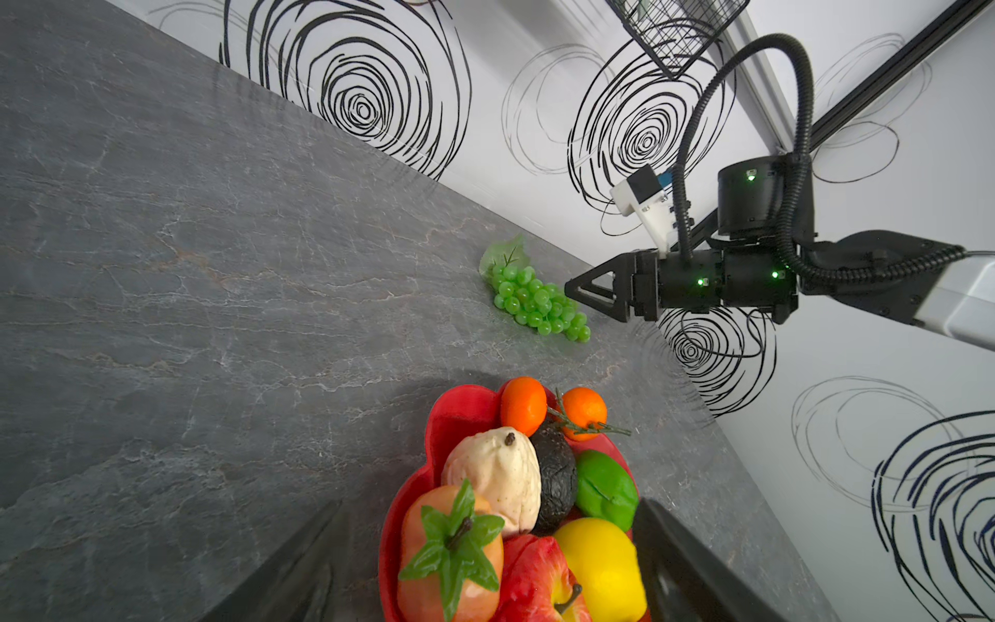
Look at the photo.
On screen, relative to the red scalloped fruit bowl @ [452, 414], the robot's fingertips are lower.
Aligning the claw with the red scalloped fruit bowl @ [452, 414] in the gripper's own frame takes 2.7 cm to the left and 8.0 cm down.
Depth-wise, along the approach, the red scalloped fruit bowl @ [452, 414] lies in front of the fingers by 12.9 cm.
